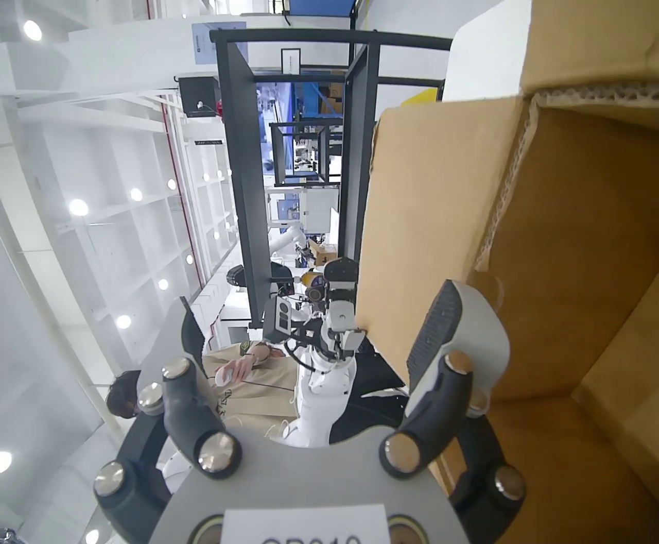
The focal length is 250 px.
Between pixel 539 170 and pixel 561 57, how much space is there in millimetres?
50

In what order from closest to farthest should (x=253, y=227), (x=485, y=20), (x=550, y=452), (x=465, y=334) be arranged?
(x=465, y=334), (x=550, y=452), (x=485, y=20), (x=253, y=227)

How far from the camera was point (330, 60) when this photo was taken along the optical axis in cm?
302.2

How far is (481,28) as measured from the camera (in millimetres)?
314

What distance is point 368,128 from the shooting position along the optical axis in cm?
59.6

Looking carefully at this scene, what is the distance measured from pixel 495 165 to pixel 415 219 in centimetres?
7.3

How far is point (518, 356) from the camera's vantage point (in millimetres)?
182

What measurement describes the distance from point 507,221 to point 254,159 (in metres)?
0.769

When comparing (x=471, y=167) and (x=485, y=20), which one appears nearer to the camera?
(x=471, y=167)

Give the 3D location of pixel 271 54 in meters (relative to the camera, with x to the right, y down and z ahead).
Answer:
(-0.628, -2.815, 2.964)

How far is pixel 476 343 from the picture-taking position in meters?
0.074

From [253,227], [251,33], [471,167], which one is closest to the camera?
[471,167]

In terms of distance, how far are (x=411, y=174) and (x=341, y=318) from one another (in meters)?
0.232

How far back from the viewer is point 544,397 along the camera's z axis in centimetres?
21.2

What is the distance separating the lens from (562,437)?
184 mm

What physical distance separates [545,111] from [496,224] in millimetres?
55

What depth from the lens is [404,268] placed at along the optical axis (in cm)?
21.6

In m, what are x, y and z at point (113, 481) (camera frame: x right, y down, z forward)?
(-0.053, 0.052, 0.060)

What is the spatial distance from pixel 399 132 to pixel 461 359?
7.07 inches

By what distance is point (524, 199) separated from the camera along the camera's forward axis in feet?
0.398

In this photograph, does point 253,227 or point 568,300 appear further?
point 253,227

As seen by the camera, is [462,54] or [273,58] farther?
[273,58]

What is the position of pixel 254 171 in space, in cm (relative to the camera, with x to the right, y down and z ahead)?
(-20.8, -31.9, 76.1)
